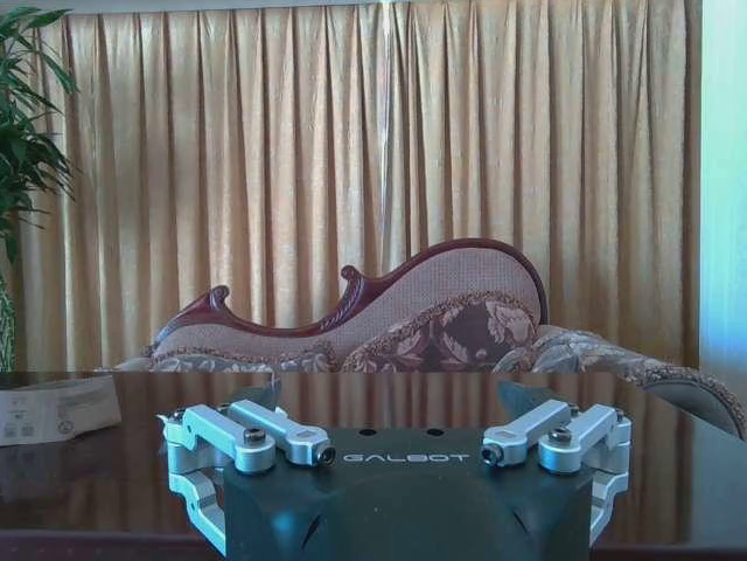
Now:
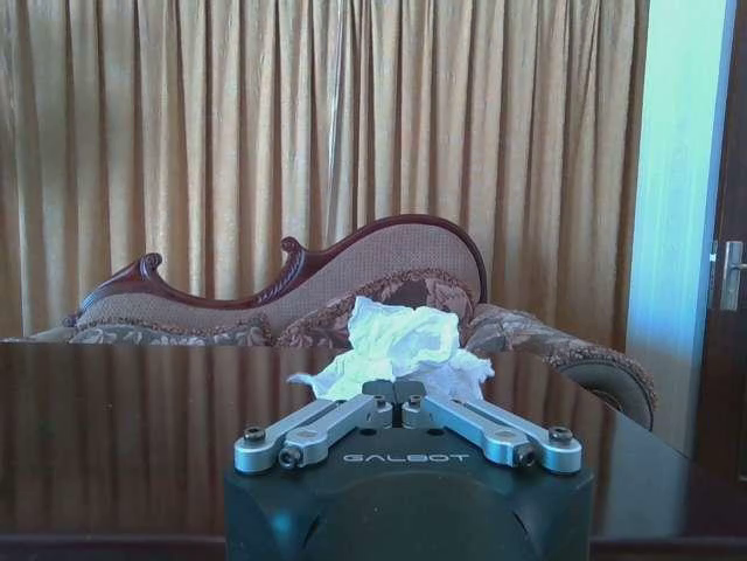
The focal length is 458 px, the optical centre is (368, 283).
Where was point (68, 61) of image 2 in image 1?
[142, 114]
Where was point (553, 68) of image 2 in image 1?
[602, 86]
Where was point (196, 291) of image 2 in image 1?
[259, 321]
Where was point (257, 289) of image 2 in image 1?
[316, 317]
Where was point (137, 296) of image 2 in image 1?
[208, 326]
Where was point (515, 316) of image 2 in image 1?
[580, 336]
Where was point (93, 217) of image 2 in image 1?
[164, 254]
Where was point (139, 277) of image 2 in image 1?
[209, 309]
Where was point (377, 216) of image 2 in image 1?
[431, 243]
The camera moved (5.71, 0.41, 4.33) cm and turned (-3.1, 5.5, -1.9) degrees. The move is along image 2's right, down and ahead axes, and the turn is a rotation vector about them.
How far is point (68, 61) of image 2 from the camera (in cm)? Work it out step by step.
In image 1: (142, 114)
Lens distortion: small
With the camera's turn undone = (142, 114) rotated by (3.1, -5.5, 1.9) degrees = (85, 66)
Parallax in x = 85 − 68 = 17 px
Pixels from centre = 85 − 368 = -283 px
Depth = (focal length × move right − pixels from centre × move ahead) ÷ parallax = (458 × 5.71 − (-283) × 4.33) ÷ 17 = (2615.18 − (-1225.39)) ÷ 17 = 3840.57 ÷ 17 = 225.9 cm
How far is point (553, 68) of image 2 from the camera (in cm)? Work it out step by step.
In image 1: (602, 86)
Lens distortion: small
With the camera's turn undone = (602, 86) rotated by (3.1, -5.5, 1.9) degrees = (560, 72)
Parallax in x = 560 − 553 = 7 px, too small to triangulate
Estimated depth ≈ 237.2 cm
